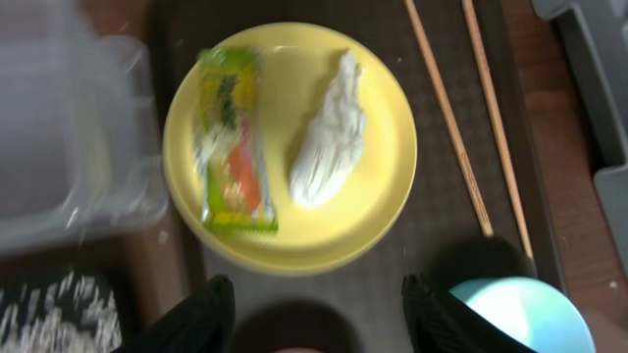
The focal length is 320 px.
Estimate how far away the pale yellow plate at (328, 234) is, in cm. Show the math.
Physical size ~ 18.8 cm
Opposite edges: (290, 24), (290, 275)
Size in pixels = 275 - 24 = 251 px
Depth = focal length * physical size / size in pixels = 320 * 18.8 / 251 = 24.0 cm
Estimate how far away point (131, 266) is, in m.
0.225
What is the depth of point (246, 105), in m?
0.231
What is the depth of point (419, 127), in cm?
27.0
